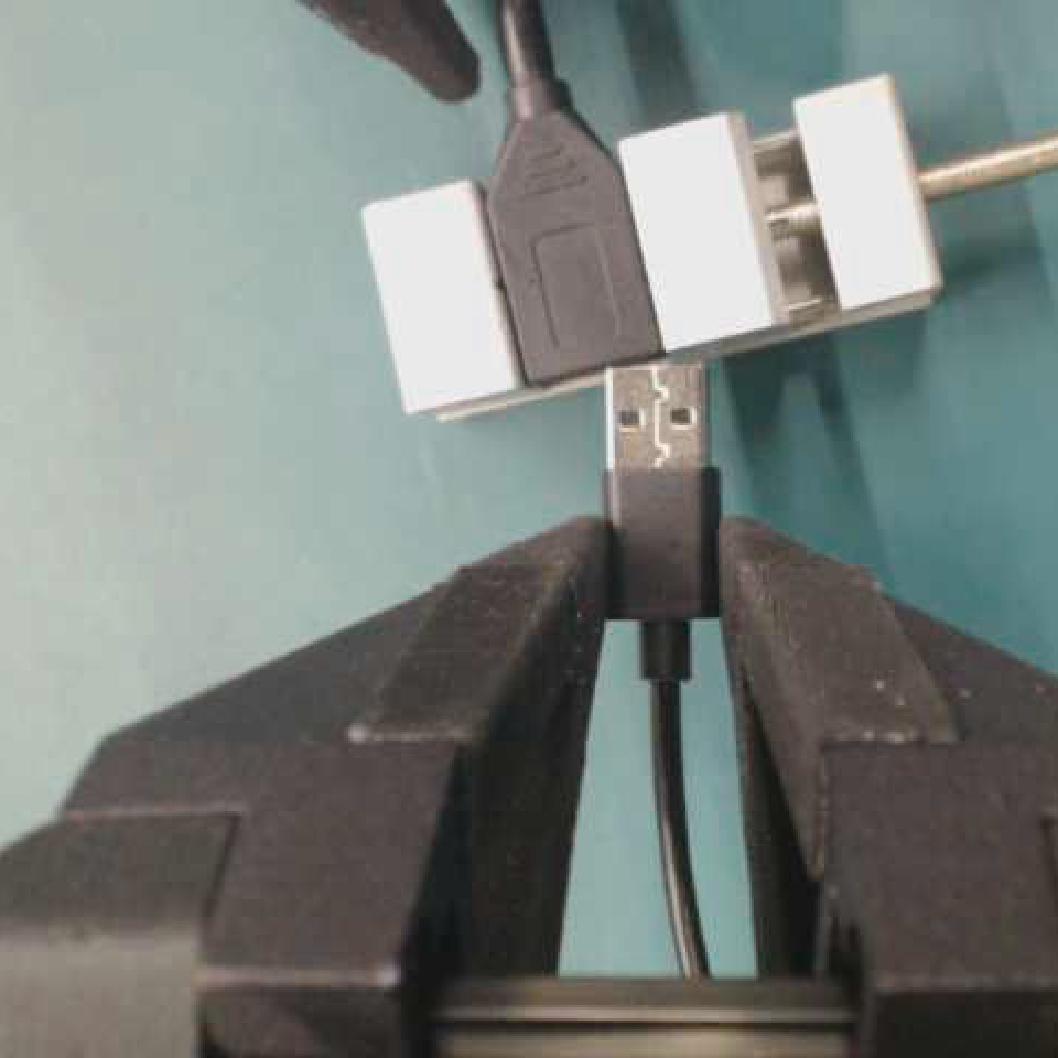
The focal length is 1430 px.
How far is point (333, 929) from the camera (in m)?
0.068
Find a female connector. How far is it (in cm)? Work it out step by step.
Pixel: (569, 263)
Edges: (485, 203), (620, 171)
Size in the image = sqrt((620 - 485)**2 + (203 - 171)**2) = 139 px
Real size ~ 1.5 cm
Distance = focal length * real size / size in the image = 1430 * 1.5 / 139 = 15.4 cm
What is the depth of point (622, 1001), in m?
0.073
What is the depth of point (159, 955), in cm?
6.6
